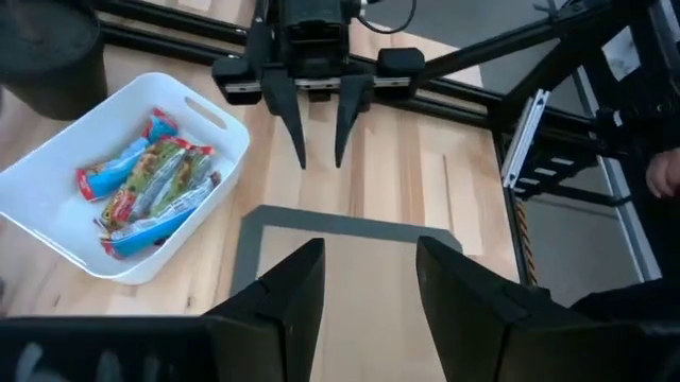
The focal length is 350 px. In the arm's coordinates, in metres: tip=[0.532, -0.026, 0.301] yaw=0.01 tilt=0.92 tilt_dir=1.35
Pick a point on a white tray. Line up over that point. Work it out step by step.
White tray: pixel (44, 203)
Where the gripper would land: (273, 355)
Gap right in the image ≈ -0.240 m
Gap up in the image ≈ 0.126 m
Image right, in the arm's axes = (cos(yaw), sin(yaw)) = (cos(0.01), sin(0.01)) = (1.000, 0.010)
Image up, in the arm's axes = (-sin(yaw), cos(yaw)) = (-0.010, 1.000)
Move = gap right * image right + gap up * image up = -0.240 * (1.000, 0.010) + 0.126 * (-0.010, 1.000) = (-0.241, 0.124) m
Goal = tip + move = (0.532, -0.026) + (-0.241, 0.124) = (0.291, 0.098) m
Distance to move = sqrt((-0.241)^2 + 0.124^2) = 0.271 m
Lined up before moving (within 0.02 m)? 0.271 >= 0.02, so no
